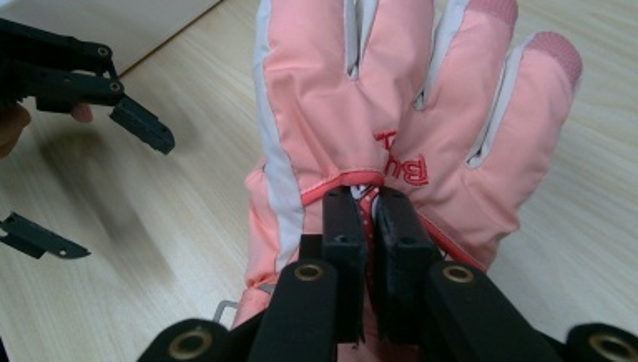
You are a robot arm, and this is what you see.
Which is more close to camera, the top glove at (349, 95) or point (250, 75)?
Answer:
the top glove at (349, 95)
Is point (401, 208) at a shallower depth than point (170, 75)? Write 1 for yes and 0 for no.
Answer:
1
From the camera, how far is point (130, 251)? I need it in centimetres. A rough figure will do.
Answer:
roughly 23 centimetres
Where along the depth axis is point (637, 191), counting from the camera? I need it in centimetres. A rough figure will do.
Answer:
roughly 19 centimetres
i need the depth for point (326, 107)
I need it in centimetres. A rough figure will do.
Answer:
roughly 10 centimetres
Camera-to-point (231, 68) range? I need it in centimetres. A rough figure will do.
Answer:
roughly 28 centimetres
Could you tell me how far apart point (130, 251) and the top glove at (349, 95) really are? I need it in centimetres. A rough figure will do.
Answer:
roughly 20 centimetres
